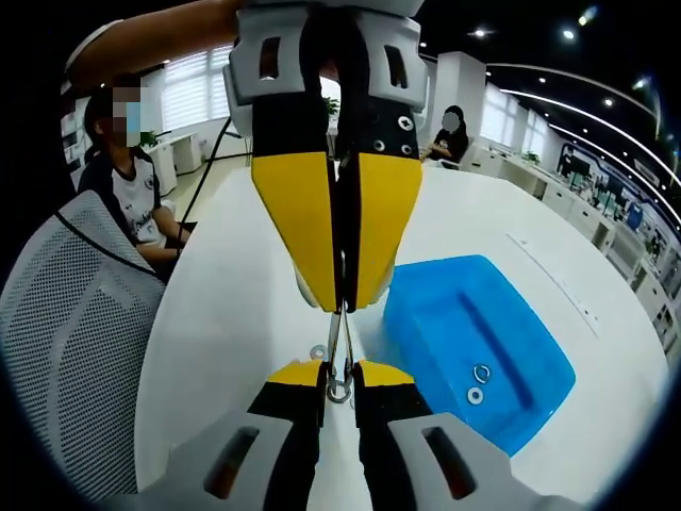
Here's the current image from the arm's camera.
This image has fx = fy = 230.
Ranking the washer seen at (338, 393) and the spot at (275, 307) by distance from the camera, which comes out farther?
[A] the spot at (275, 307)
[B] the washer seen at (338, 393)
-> [A]
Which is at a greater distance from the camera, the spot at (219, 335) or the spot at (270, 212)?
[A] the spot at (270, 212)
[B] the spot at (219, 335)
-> [B]
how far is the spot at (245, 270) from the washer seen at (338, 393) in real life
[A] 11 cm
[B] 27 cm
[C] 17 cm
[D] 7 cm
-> [C]
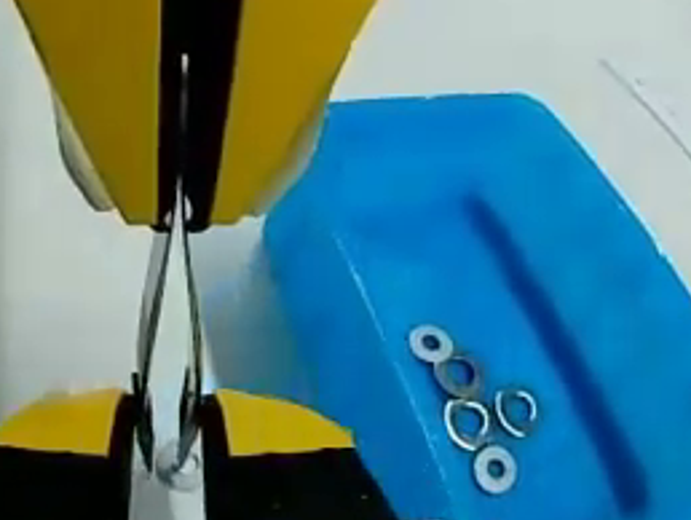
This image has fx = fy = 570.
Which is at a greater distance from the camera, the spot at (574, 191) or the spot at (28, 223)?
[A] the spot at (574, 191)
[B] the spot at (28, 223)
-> [A]
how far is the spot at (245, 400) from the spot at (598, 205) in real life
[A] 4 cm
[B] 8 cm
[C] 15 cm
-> [C]
